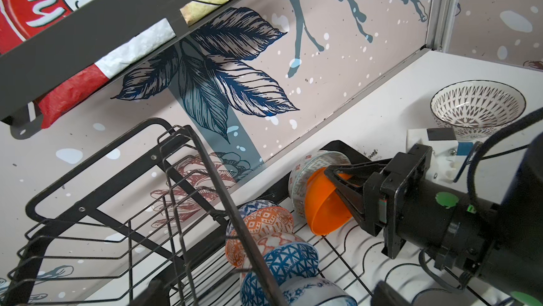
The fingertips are 260 mm off the counter.
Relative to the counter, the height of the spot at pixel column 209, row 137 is 120 mm.
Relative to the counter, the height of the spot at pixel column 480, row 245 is 166 mm.
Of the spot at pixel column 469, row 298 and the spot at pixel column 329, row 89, the spot at pixel column 329, row 89 is higher.
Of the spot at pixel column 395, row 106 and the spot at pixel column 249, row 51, the spot at pixel column 249, row 51 is higher.
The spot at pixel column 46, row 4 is 383 mm above the counter.
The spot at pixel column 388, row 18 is 109 mm above the counter.
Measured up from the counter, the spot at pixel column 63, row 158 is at 240 mm.
